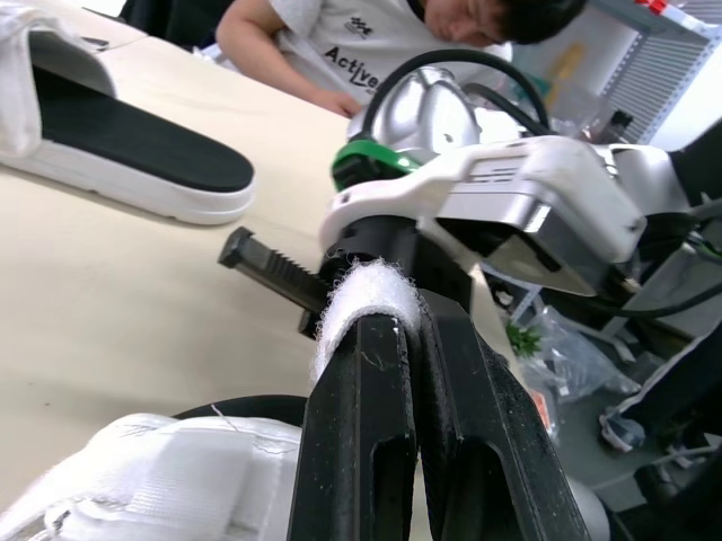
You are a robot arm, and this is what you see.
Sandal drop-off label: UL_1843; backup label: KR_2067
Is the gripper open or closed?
It looks closed.
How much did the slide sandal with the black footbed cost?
The photo can't show what the sandal cost.
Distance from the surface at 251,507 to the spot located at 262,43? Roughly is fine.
About 35 inches.
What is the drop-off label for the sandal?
The drop-off label for the sandal is UL_1843.
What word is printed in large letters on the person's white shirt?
"Active"
